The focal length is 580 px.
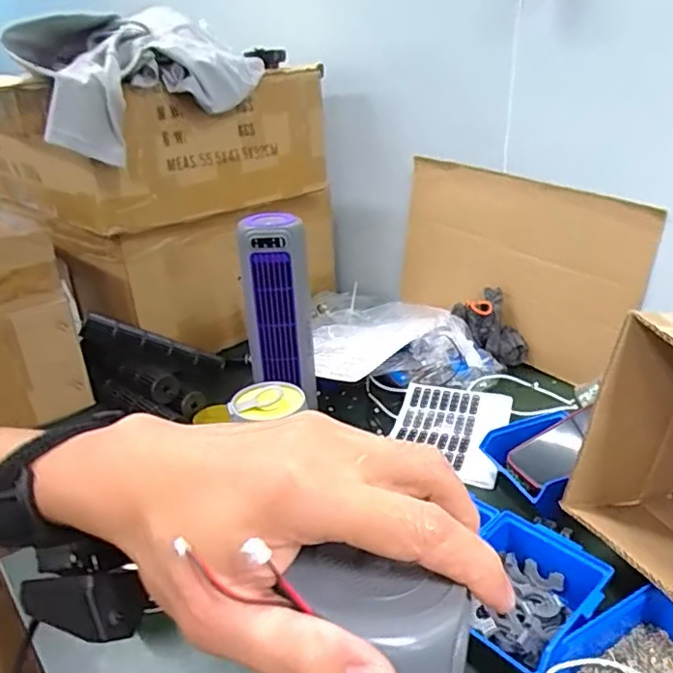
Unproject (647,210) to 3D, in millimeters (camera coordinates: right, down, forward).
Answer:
(427, -172, 786)

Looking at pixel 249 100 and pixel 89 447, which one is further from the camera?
pixel 249 100

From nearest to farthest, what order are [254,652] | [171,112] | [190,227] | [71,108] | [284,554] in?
[254,652] < [284,554] < [71,108] < [171,112] < [190,227]

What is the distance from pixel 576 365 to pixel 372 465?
82.6cm

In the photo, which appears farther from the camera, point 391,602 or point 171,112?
point 171,112

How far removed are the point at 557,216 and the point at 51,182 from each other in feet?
2.629

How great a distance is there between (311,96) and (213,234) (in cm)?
30.9

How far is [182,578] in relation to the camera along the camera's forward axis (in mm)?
200

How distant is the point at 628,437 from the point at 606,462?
3.4cm

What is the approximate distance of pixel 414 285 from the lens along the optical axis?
1150mm

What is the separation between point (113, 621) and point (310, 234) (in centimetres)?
99.1

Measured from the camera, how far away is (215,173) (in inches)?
39.01

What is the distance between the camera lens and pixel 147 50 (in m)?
0.835

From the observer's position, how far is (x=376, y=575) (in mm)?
210

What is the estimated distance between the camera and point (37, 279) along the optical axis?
854mm

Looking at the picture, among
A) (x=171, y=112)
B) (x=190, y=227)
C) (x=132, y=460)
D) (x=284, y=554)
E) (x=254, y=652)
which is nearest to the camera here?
(x=254, y=652)

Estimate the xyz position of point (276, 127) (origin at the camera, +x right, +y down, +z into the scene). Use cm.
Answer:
(-10.5, -36.9, 104.6)

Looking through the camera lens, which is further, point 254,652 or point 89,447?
point 89,447

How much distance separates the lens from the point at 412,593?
20.1cm

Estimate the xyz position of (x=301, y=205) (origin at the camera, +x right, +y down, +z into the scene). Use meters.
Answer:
(-0.067, -0.255, 1.141)

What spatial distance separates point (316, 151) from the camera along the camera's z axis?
1128 millimetres

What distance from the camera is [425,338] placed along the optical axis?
91.7cm

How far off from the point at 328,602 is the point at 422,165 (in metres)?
0.975
